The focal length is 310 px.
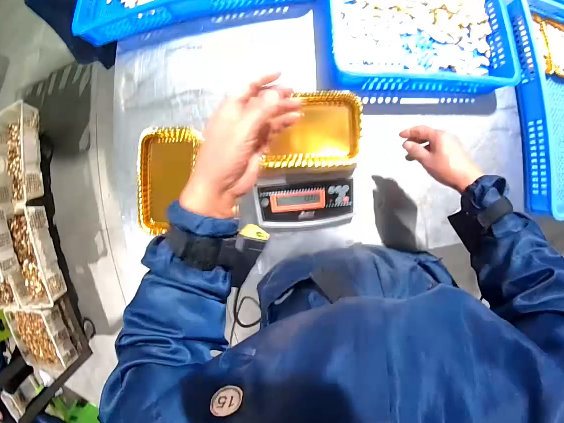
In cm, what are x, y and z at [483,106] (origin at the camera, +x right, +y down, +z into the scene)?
(46.0, -24.7, 56.9)

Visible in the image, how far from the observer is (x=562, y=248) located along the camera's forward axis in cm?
132.5

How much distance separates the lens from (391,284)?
0.358 m

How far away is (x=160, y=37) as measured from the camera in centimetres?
58.7

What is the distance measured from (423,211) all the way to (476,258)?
26.1cm

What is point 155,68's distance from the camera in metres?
0.588

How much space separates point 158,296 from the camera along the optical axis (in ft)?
1.006

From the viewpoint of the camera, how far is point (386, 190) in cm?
60.0

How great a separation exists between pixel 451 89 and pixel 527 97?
0.226 m

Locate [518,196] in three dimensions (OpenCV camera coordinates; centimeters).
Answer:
(55.9, -2.9, 57.5)

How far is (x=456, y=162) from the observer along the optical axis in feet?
1.235

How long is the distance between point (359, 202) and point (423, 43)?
0.389 m

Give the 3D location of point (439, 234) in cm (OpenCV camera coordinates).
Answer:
(34.0, 5.3, 60.4)

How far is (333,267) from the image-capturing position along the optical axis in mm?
403

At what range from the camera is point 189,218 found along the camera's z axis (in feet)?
0.981
